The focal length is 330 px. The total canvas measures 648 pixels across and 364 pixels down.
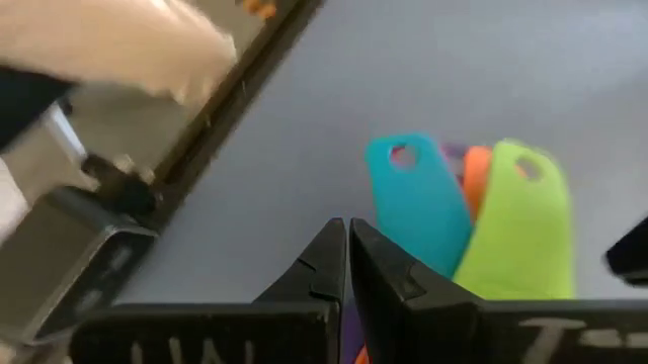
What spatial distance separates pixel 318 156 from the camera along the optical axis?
0.166 meters

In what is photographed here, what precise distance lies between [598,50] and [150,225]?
279 mm

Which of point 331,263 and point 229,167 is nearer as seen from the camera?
point 331,263

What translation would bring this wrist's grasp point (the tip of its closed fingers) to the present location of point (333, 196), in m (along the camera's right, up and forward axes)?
(-0.004, 0.012, 0.055)

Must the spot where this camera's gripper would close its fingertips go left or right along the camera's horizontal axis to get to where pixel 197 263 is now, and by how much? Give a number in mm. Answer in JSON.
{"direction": "left", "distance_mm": 66}

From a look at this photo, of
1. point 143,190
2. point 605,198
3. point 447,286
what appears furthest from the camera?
point 605,198

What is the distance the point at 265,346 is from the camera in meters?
0.036

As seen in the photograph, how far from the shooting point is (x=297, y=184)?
0.162 meters

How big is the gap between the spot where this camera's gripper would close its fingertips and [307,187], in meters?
0.058

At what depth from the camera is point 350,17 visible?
0.184 m

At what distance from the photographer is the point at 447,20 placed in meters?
0.194

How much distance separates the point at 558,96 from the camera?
197mm

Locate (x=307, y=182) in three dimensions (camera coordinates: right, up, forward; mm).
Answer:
(-7, 0, 163)

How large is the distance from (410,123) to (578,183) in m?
0.105

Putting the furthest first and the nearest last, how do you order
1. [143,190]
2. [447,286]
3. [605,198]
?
1. [605,198]
2. [143,190]
3. [447,286]

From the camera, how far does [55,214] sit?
0.315 ft

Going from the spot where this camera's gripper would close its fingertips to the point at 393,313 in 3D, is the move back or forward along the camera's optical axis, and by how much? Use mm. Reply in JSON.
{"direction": "back", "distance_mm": 44}

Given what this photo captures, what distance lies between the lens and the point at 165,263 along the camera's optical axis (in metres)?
0.146

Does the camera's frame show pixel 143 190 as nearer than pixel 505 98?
Yes

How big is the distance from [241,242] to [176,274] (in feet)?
0.101

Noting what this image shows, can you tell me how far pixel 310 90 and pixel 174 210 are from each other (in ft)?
0.290

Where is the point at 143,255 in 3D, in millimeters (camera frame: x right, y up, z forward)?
(-75, -31, 140)

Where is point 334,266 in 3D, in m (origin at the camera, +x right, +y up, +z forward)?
(0.003, -0.018, 0.073)

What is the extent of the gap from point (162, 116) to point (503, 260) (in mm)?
155

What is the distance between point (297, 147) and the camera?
0.543ft

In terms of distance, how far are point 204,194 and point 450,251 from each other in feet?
0.353
